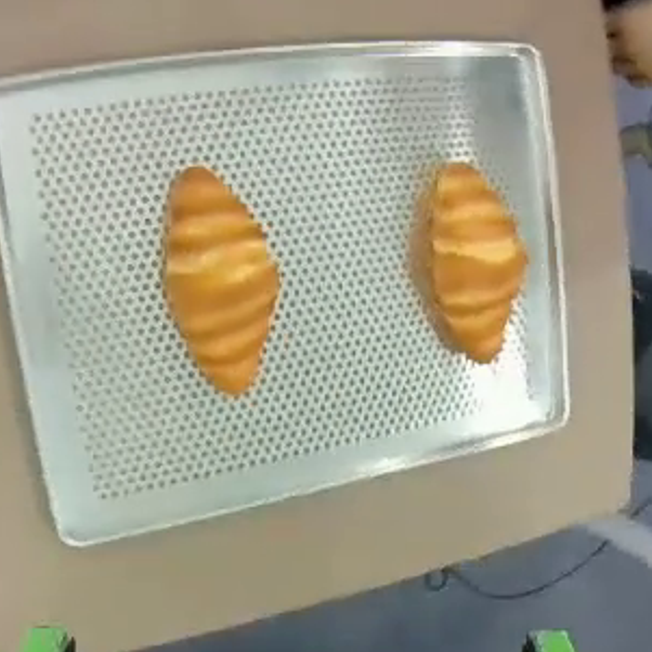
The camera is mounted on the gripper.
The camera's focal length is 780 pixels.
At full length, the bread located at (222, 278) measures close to 13.4 cm.
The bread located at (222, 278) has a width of 7.0 cm.
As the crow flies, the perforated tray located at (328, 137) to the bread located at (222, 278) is 13.6 cm.
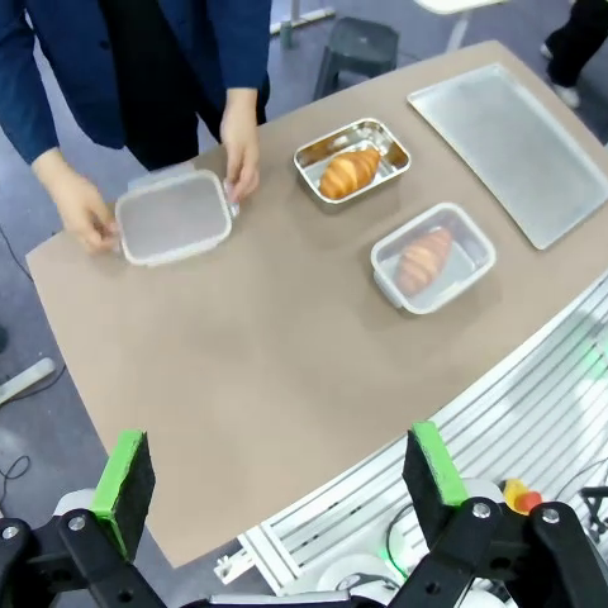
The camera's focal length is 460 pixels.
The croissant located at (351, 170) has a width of 6.6 cm.
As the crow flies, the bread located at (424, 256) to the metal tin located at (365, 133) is 26.9 cm.
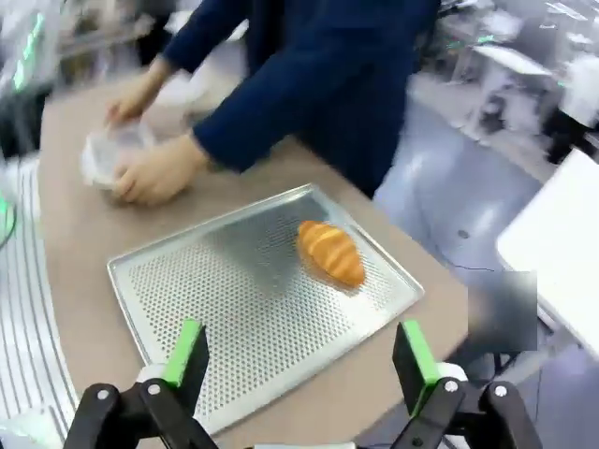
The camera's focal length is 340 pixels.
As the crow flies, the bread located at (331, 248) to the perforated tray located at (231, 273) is 15.6 cm.
